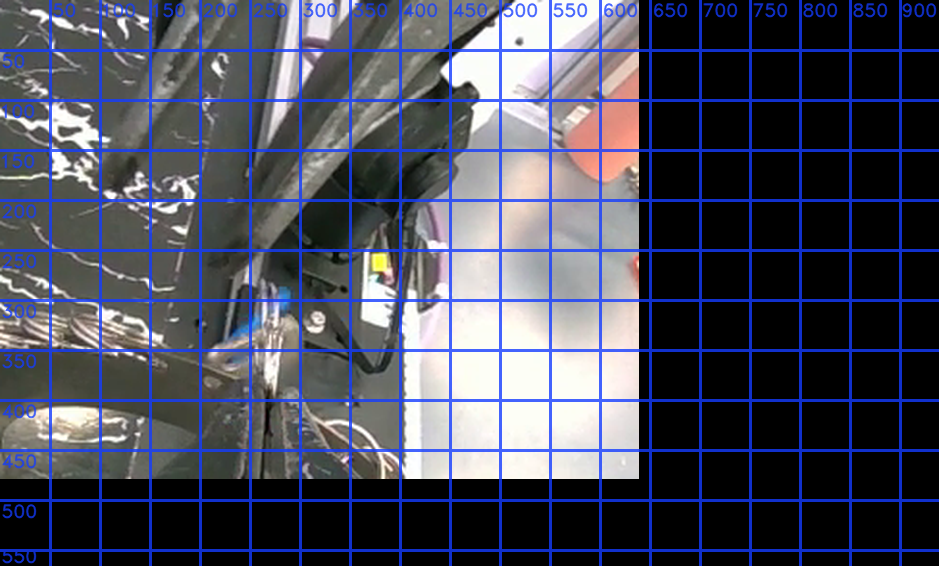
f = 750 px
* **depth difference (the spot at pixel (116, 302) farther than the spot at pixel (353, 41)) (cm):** 29
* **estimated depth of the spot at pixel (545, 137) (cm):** 77
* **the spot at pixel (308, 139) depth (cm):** 12
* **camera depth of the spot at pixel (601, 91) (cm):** 80
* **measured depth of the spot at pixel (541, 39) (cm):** 42
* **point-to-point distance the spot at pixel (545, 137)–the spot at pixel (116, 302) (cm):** 51
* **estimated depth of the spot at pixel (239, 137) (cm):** 55
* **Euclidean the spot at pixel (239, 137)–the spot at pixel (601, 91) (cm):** 43
